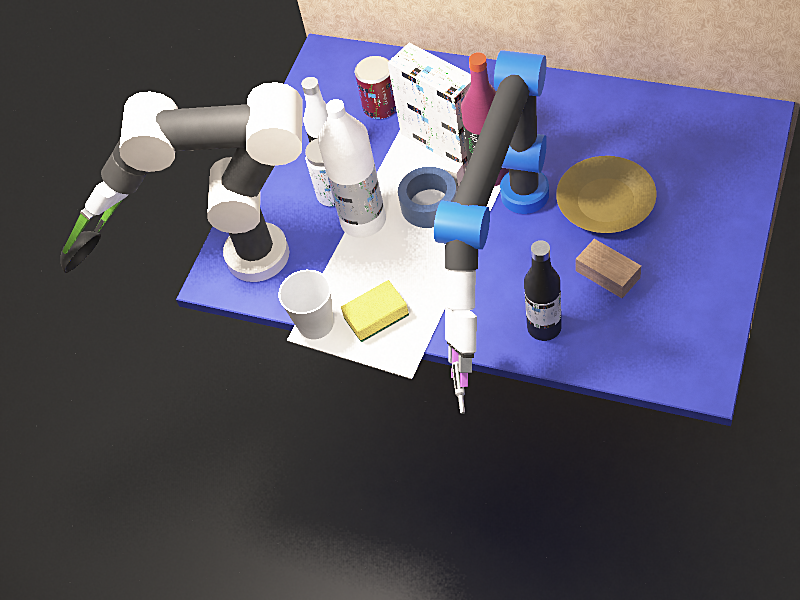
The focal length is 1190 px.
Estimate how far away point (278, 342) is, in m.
3.164
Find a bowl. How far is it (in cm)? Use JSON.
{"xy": [79, 250], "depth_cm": 221.7}
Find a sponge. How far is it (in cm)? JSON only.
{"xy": [375, 310], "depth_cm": 208.1}
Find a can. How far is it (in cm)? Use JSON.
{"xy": [375, 87], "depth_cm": 230.8}
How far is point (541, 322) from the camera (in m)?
2.002
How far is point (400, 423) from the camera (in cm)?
298.1
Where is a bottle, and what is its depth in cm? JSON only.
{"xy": [542, 295], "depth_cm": 193.6}
